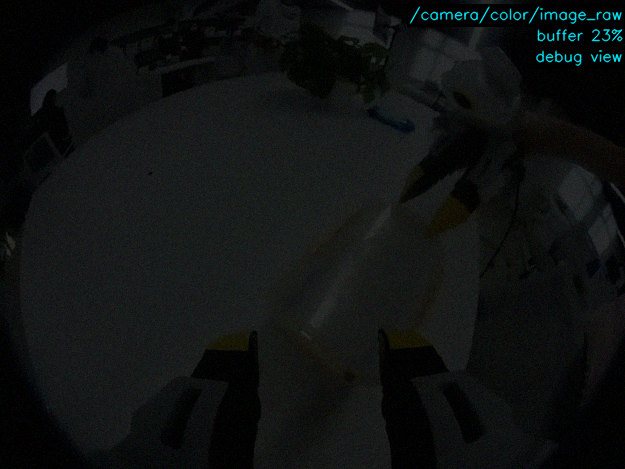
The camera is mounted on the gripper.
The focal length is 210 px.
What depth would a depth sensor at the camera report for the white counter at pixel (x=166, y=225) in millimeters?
Roughly 227 mm from the viewpoint.
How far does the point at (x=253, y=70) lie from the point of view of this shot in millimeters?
I'd estimate 993 mm.
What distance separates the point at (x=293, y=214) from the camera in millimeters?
It's roughly 281 mm from the lens.
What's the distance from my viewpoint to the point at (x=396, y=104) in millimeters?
It's 946 mm away.
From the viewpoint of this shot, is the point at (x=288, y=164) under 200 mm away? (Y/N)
N
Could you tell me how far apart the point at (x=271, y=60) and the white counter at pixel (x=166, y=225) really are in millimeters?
roughly 1297 mm
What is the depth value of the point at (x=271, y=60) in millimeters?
938 mm from the camera.
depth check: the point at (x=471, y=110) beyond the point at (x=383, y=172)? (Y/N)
N
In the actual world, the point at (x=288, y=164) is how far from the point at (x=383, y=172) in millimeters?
It's about 193 mm.
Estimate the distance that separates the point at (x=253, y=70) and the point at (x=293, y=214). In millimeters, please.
About 1326 mm, straight-line.
